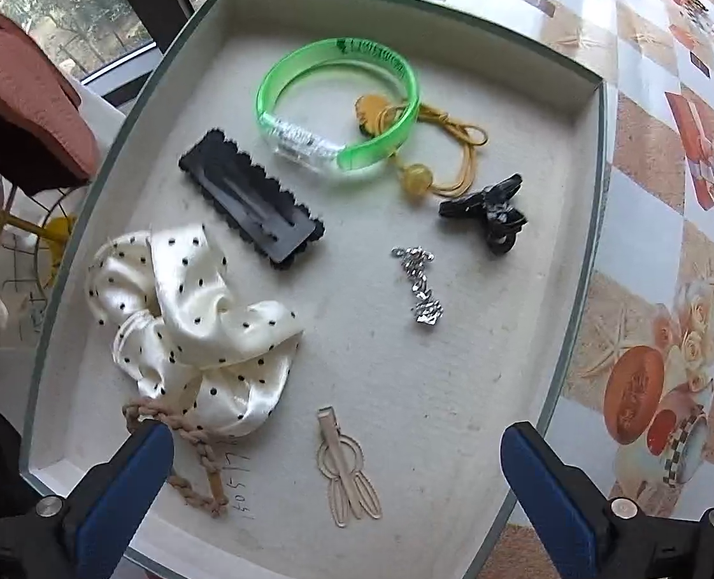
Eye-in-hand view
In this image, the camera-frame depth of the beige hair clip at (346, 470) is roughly 6.2 inches.
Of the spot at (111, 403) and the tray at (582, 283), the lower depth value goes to the tray at (582, 283).
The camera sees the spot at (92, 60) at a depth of 44.5 inches.
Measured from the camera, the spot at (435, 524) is 6.0 inches away.
